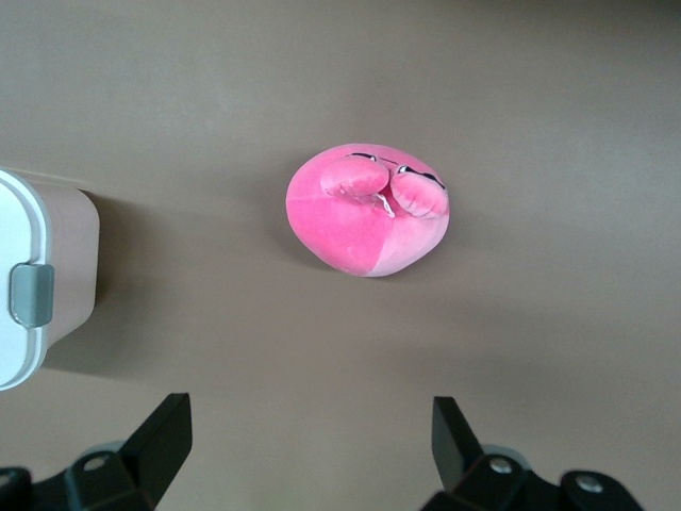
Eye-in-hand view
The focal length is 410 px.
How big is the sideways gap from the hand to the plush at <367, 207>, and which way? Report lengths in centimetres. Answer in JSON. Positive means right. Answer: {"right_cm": 3.6}
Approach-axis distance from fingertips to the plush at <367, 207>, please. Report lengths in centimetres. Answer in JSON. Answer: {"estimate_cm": 23.2}
